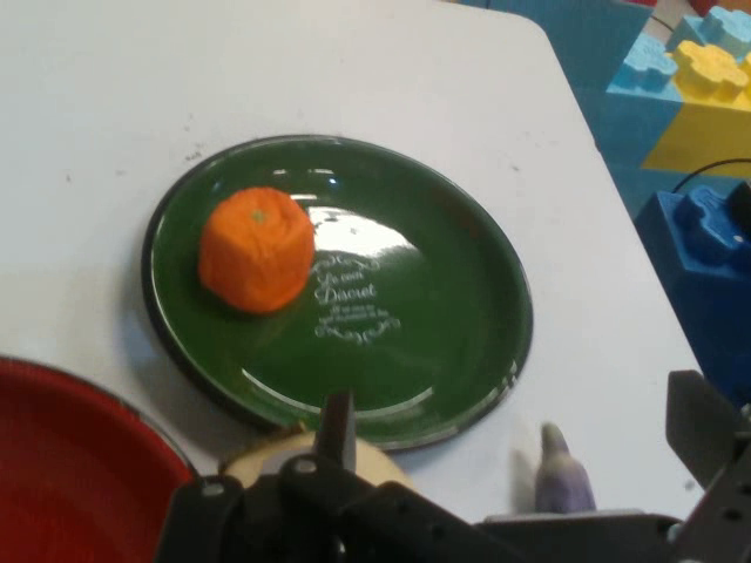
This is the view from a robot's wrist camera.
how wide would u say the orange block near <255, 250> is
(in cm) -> approximately 6.3 centimeters
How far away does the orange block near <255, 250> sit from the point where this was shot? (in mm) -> approximately 378 millimeters
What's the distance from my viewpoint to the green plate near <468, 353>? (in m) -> approximately 0.428 meters
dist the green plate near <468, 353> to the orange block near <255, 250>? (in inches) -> approximately 5.7 inches
